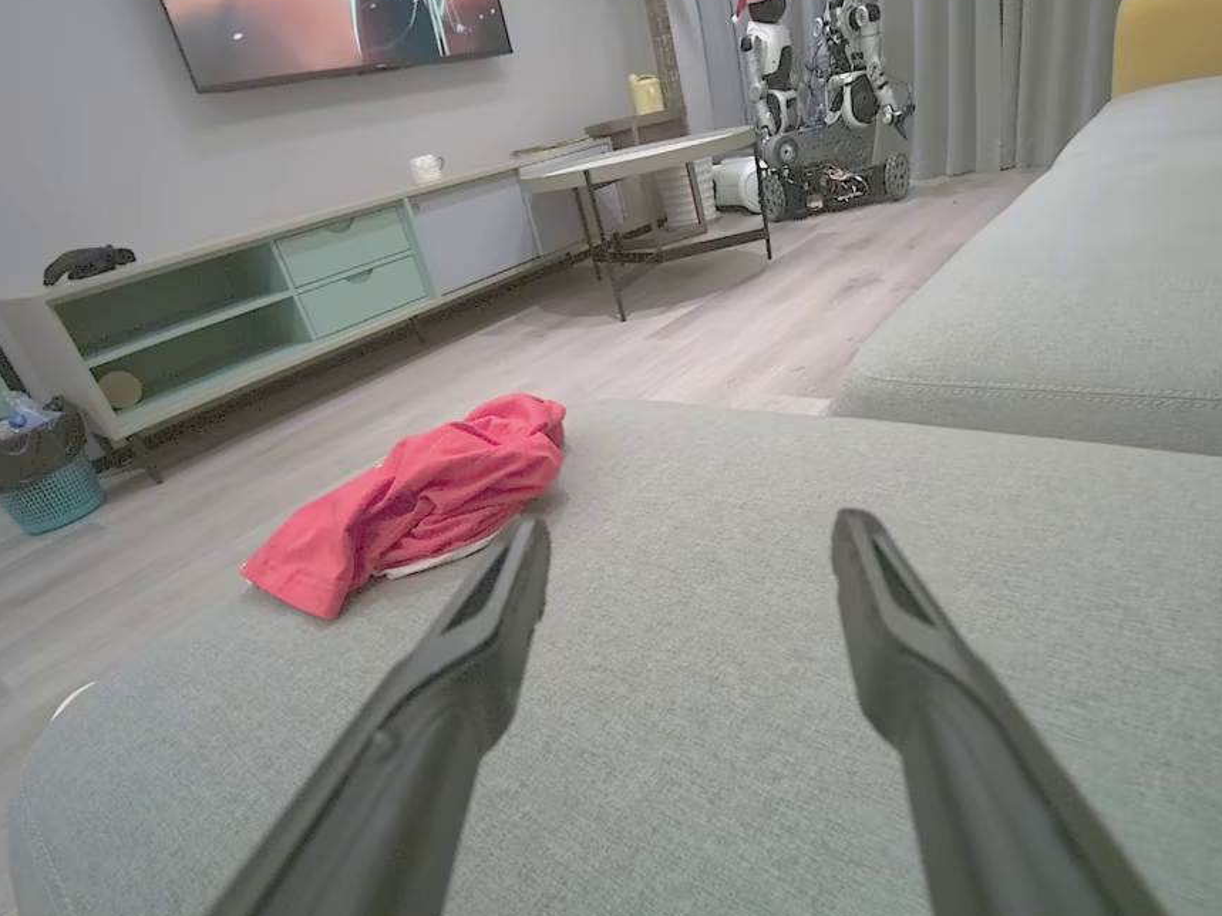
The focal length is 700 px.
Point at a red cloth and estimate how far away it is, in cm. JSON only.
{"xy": [468, 470], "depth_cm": 40.6}
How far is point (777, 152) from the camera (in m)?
3.17
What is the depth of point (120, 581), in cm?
132.8
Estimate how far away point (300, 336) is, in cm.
201.9
